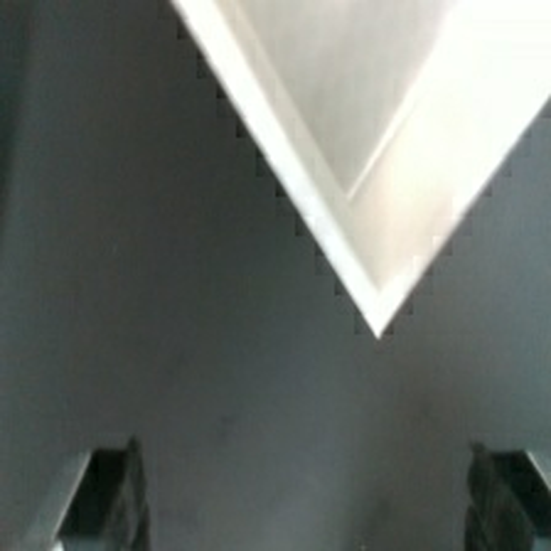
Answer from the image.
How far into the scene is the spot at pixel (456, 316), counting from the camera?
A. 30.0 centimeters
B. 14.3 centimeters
B. 14.3 centimeters
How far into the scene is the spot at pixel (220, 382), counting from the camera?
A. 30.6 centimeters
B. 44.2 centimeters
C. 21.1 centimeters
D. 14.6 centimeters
D. 14.6 centimeters
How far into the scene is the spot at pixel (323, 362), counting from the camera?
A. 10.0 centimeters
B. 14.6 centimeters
B. 14.6 centimeters
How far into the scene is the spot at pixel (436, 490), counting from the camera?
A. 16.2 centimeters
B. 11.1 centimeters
A. 16.2 centimeters
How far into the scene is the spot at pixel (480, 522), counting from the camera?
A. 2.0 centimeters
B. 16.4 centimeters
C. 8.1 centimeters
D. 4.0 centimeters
C. 8.1 centimeters
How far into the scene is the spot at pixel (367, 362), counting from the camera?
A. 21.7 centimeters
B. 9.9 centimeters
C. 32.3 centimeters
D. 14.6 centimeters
D. 14.6 centimeters
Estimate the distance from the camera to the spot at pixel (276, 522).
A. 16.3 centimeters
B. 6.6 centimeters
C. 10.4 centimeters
A. 16.3 centimeters
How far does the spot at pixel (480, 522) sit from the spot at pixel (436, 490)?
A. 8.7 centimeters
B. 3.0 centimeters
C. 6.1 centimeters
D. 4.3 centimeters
A. 8.7 centimeters
